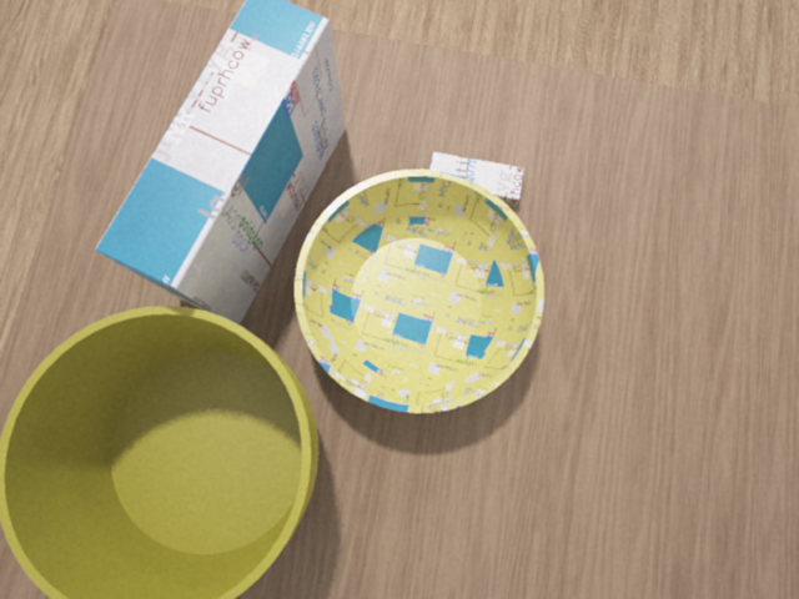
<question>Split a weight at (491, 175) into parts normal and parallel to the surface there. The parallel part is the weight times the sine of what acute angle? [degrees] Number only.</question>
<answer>0</answer>
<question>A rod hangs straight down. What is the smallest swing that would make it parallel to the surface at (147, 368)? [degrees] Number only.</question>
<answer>12</answer>
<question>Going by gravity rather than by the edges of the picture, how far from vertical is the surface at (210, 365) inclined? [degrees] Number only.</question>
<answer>90</answer>
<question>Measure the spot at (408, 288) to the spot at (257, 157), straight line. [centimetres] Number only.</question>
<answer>16.0</answer>
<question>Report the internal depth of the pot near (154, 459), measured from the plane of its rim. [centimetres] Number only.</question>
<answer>10.3</answer>
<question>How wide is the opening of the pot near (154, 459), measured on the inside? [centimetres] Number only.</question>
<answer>15.9</answer>
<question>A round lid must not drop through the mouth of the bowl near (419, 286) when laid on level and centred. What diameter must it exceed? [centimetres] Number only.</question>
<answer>15.8</answer>
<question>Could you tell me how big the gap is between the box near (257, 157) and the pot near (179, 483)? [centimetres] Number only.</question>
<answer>0.5</answer>
